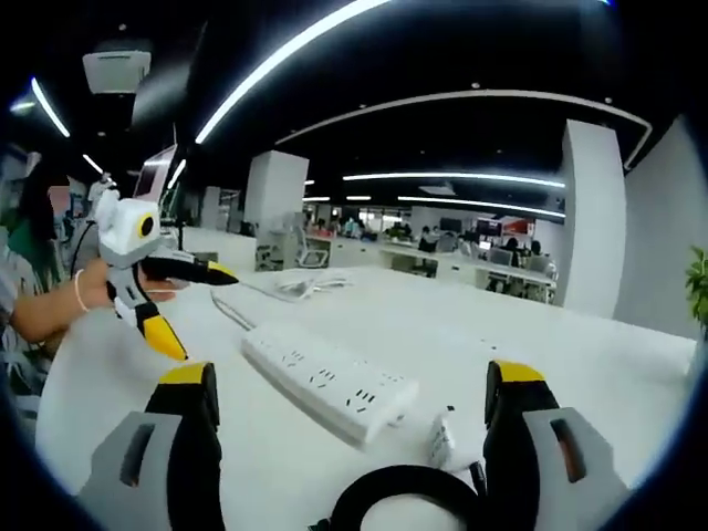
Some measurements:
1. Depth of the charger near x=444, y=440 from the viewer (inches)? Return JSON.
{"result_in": 4.8}
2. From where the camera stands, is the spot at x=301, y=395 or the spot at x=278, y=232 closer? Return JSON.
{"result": "spot at x=301, y=395"}
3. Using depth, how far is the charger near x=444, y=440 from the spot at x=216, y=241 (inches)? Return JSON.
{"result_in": 88.9}
